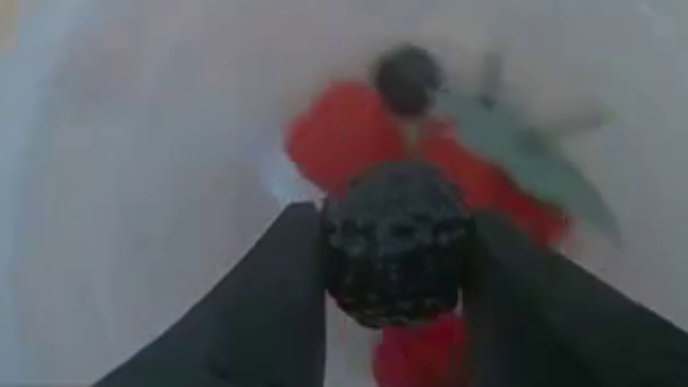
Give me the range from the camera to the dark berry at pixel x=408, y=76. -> About 0.160 m from the camera.
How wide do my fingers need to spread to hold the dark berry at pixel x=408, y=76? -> My estimate is 0.015 m.
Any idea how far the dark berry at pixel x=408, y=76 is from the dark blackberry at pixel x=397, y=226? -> ~0.066 m
